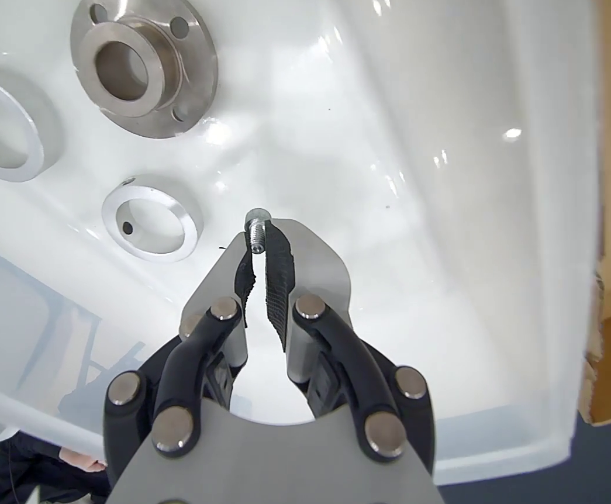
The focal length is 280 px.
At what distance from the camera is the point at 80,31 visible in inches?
3.49

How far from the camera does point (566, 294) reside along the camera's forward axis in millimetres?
195

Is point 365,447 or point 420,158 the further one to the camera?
point 420,158

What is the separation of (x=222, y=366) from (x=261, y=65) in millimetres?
111

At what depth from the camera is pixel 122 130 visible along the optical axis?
120 mm

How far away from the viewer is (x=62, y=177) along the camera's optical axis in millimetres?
134

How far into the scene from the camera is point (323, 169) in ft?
0.45

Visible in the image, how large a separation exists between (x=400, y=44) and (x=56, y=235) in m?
0.21

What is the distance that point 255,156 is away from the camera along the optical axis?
131mm

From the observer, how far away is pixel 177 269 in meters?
0.18

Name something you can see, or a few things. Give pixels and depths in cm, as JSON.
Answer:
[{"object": "small silver bolt", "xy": [258, 228], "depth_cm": 12.5}, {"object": "white tray", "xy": [448, 204], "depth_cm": 15.1}, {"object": "steel flange", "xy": [144, 55], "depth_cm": 8.4}]

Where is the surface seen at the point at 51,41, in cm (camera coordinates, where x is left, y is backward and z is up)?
(10.2, -9.4, 8.4)

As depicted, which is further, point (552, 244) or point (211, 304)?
point (552, 244)

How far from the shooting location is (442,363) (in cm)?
26.5

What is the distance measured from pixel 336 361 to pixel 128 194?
0.13 metres

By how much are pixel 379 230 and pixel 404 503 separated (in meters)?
0.13

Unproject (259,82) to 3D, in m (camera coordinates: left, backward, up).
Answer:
(0.020, -0.110, 0.070)

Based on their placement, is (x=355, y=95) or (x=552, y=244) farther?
(x=552, y=244)
